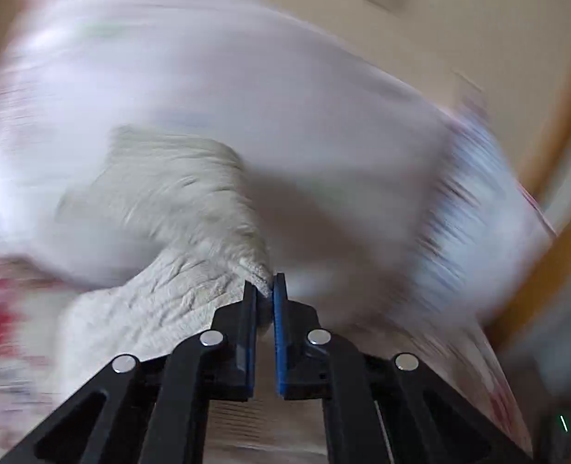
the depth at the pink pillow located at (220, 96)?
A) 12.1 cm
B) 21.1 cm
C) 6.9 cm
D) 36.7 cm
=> B) 21.1 cm
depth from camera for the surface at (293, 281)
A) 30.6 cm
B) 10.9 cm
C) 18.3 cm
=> A) 30.6 cm
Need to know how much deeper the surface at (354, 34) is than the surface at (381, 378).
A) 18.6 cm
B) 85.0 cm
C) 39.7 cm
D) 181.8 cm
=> A) 18.6 cm
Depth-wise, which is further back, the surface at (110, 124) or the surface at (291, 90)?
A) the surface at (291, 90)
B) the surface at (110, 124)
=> A) the surface at (291, 90)
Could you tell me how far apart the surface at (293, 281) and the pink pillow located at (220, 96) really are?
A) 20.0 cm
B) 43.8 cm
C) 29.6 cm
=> A) 20.0 cm
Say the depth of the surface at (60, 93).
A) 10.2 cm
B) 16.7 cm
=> B) 16.7 cm
